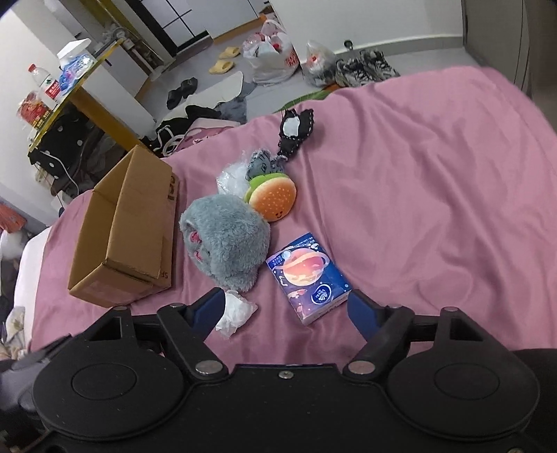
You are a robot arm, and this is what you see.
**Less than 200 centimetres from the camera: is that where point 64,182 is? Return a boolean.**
True

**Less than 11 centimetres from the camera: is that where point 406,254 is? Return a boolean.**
False

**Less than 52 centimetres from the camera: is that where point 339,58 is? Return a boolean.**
False

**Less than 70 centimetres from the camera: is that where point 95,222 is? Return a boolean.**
True

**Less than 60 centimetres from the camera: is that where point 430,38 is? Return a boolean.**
False

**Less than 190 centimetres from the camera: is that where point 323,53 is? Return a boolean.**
True

